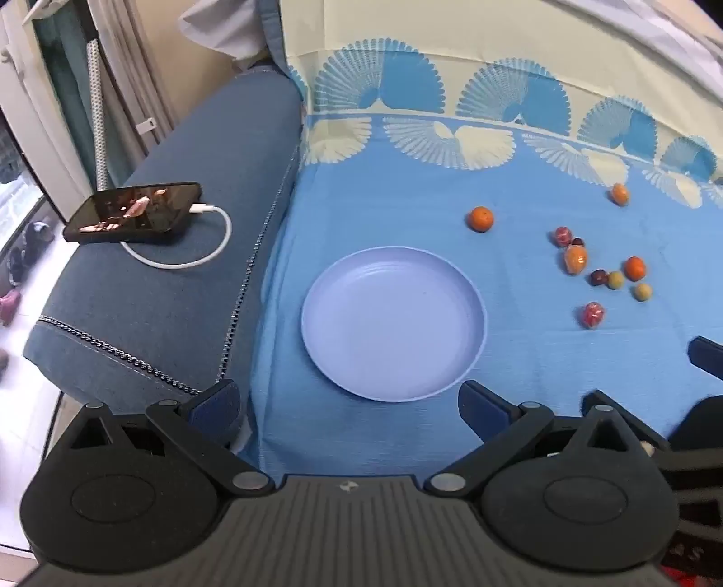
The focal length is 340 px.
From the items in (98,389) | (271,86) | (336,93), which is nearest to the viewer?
(98,389)

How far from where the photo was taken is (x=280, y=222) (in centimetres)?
49.8

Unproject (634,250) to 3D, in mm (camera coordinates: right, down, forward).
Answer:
(483, -87, 417)

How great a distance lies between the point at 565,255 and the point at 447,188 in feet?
0.752

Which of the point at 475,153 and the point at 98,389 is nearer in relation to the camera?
the point at 98,389

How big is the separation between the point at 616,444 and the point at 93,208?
0.452 metres

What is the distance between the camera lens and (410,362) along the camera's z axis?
1.154 ft

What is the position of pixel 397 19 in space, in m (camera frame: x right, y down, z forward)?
(0.091, -0.555, 0.482)

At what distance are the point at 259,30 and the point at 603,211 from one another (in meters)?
0.788

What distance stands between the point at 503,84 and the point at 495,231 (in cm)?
37.6

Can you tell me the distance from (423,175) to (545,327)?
337 millimetres

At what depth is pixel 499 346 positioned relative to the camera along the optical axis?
35.8 cm

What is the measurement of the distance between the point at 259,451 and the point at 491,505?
11.40 inches

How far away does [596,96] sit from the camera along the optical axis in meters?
0.506

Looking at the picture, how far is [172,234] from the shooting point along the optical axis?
0.269 m

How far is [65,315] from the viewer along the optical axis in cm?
21.3

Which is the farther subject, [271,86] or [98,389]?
[271,86]

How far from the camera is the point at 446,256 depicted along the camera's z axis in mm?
448

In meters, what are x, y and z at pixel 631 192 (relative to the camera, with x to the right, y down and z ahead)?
(0.595, -0.233, 0.501)

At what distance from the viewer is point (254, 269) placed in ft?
1.338

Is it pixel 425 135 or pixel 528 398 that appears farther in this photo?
pixel 425 135

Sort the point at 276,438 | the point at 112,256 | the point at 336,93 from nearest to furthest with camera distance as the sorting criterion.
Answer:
the point at 112,256, the point at 276,438, the point at 336,93

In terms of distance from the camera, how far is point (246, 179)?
1.288ft
